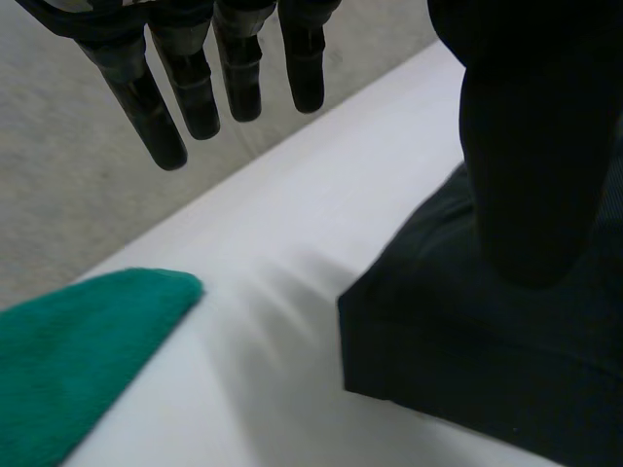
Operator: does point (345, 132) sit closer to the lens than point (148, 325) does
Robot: No.
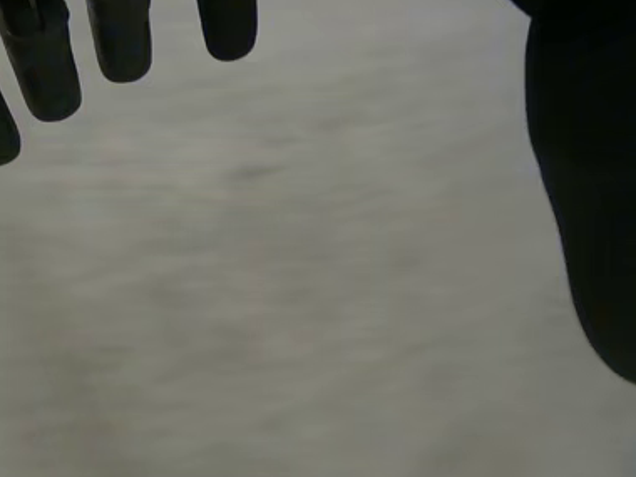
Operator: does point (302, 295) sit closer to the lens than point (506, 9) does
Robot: Yes.
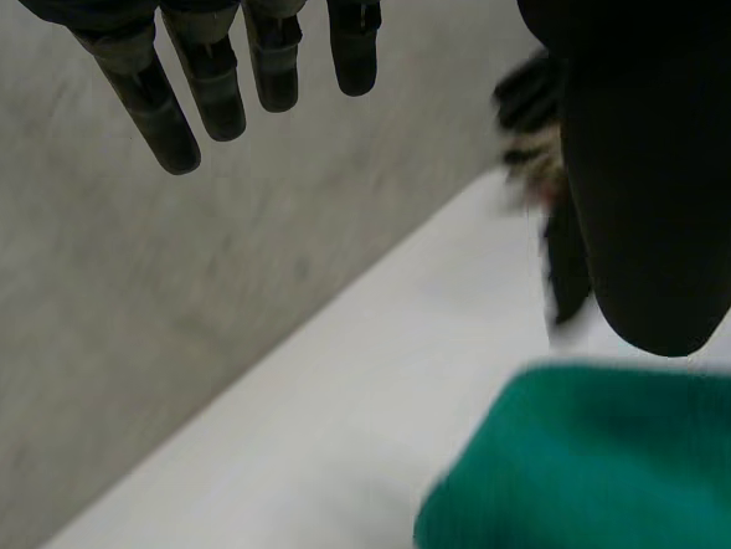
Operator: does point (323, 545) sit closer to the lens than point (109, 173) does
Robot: Yes.
